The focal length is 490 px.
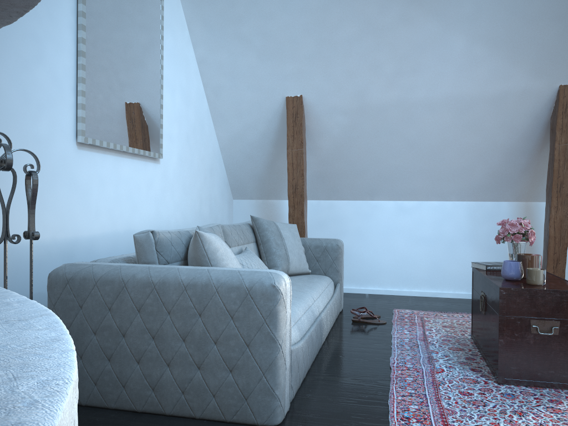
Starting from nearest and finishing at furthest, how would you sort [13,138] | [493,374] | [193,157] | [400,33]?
[13,138]
[493,374]
[400,33]
[193,157]

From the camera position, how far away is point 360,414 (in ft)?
6.88

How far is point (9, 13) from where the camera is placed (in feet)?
4.13

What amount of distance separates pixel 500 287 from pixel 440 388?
1.90 feet

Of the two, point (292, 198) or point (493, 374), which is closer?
point (493, 374)

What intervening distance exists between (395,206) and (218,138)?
189cm

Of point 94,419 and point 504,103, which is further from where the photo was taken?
point 504,103

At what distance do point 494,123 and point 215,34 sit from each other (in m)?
2.49

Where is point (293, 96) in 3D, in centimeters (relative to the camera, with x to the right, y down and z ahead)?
(9, -103, 438)

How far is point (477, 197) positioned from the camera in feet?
15.6

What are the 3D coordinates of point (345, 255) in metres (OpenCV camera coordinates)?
(0.63, 0.44, 5.08)

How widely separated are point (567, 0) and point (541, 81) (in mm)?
622

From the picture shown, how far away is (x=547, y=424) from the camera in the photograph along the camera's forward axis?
2012 mm

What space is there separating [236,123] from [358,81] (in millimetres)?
1226

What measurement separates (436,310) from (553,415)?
2.13 metres

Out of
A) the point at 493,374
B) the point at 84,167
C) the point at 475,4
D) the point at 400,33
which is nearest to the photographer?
the point at 493,374

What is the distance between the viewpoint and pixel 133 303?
81.7 inches

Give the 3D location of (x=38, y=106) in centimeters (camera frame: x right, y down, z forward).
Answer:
(-121, -53, 243)

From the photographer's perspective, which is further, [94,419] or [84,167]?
[84,167]

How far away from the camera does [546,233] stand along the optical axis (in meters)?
4.15

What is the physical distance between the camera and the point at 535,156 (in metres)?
4.35

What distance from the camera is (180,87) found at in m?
4.01

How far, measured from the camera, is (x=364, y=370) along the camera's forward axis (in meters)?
2.66
